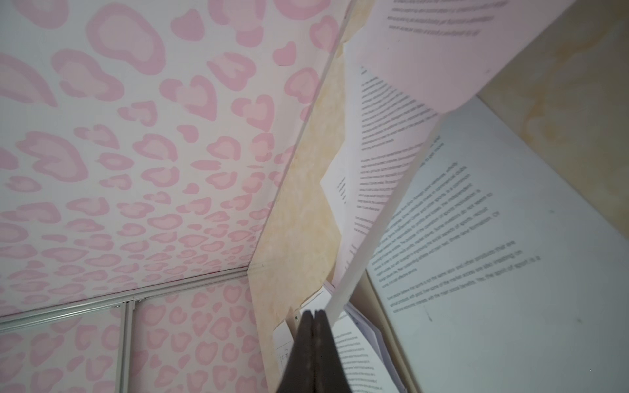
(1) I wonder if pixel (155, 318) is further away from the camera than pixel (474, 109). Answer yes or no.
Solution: yes
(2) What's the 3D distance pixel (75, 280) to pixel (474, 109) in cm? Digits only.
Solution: 93.5
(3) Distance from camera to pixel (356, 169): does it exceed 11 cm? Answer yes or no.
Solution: yes
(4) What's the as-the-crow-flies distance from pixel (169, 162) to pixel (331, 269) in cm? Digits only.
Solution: 34.5
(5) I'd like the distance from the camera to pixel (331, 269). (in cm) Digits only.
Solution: 33.9
